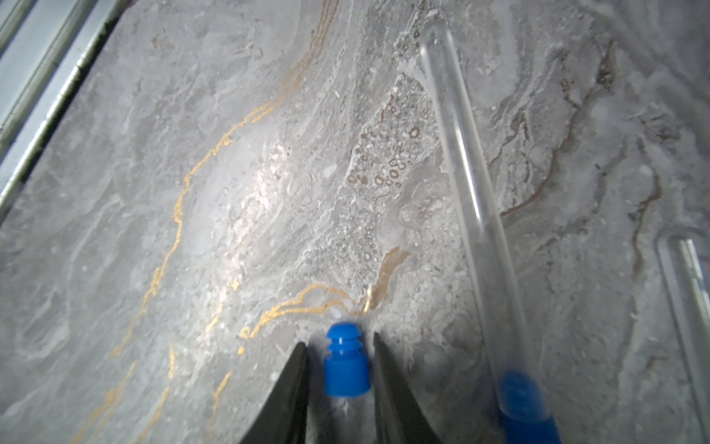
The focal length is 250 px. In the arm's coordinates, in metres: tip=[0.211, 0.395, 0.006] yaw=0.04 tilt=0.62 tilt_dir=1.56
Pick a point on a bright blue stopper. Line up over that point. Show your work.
Bright blue stopper: pixel (346, 369)
Spot straight below the gripper: (345, 359)
Gap right in the picture ≈ -0.001 m
Gap up in the picture ≈ 0.000 m
Picture right, in the arm's axes = (cos(yaw), sin(yaw)) = (cos(0.04), sin(0.04)) = (0.999, 0.040)
Picture up, in the arm's axes = (-sin(yaw), cos(yaw)) = (-0.040, 0.999)
Move = gap right × picture right + gap up × picture up = -0.001 × (0.999, 0.040) + 0.000 × (-0.040, 0.999) = (-0.001, 0.000) m
New position = tip + move = (0.211, 0.395) + (-0.001, 0.000) = (0.210, 0.395) m
Distance to move = √((-0.001)² + 0.000²) = 0.001 m
Lined up to begin with (within 0.02 m)? 0.001 < 0.02, so yes
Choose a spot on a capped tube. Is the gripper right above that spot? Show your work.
Capped tube: pixel (472, 192)
Spot straight below the gripper: (345, 359)
Gap right in the picture ≈ 0.053 m
Gap up in the picture ≈ 0.062 m
Picture right, in the arm's axes = (cos(yaw), sin(yaw)) = (cos(0.04), sin(0.04)) = (0.999, 0.040)
Picture up, in the arm's axes = (-sin(yaw), cos(yaw)) = (-0.040, 0.999)
Move = gap right × picture right + gap up × picture up = 0.053 × (0.999, 0.040) + 0.062 × (-0.040, 0.999) = (0.050, 0.064) m
New position = tip + move = (0.211, 0.395) + (0.050, 0.064) = (0.261, 0.459) m
Distance to move = √(0.050² + 0.064²) = 0.081 m
Lined up (within 0.02 m)? 0.081 ≥ 0.02, so no
